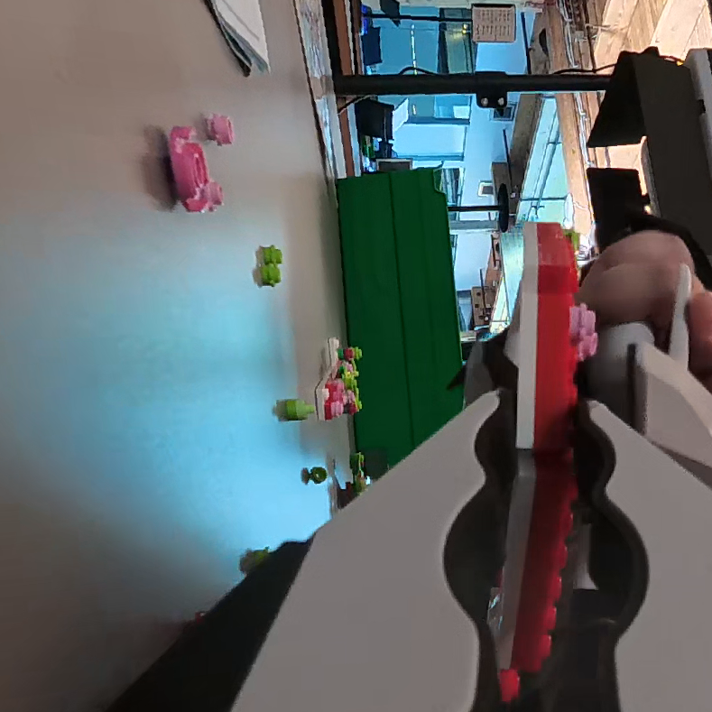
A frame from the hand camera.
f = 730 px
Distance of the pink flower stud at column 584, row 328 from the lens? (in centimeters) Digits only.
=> 14.3
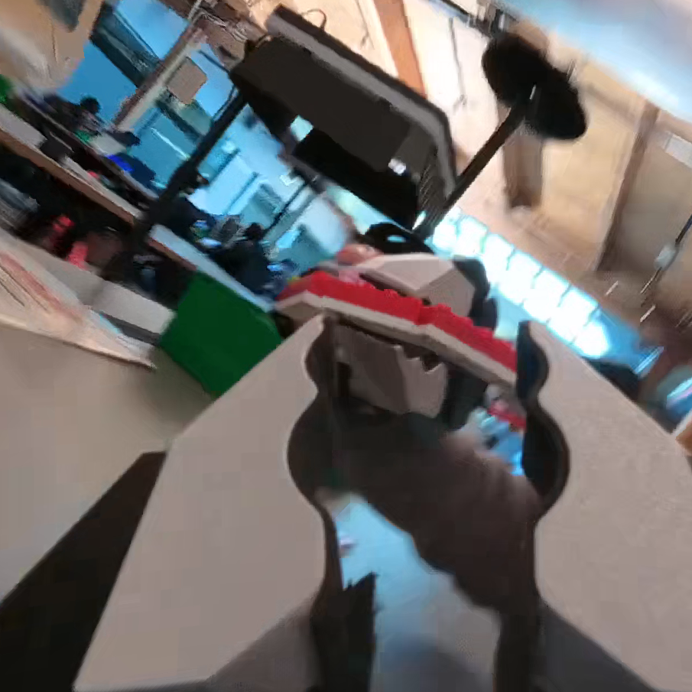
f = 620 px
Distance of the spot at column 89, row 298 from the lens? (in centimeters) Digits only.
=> 75.7
